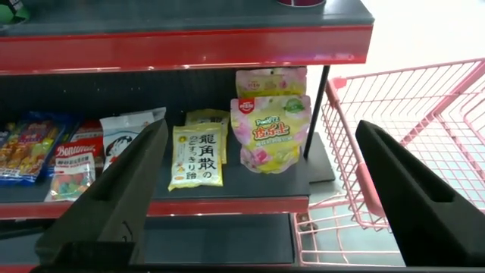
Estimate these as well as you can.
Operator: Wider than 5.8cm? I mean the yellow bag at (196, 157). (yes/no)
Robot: Yes.
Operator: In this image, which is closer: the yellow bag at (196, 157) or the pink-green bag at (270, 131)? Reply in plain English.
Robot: From the camera's viewpoint, the closer of the yellow bag at (196, 157) and the pink-green bag at (270, 131) is the pink-green bag.
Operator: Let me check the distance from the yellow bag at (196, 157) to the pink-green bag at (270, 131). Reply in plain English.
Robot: The distance separating the yellow bag at (196, 157) and the pink-green bag at (270, 131) is roughly 207mm.
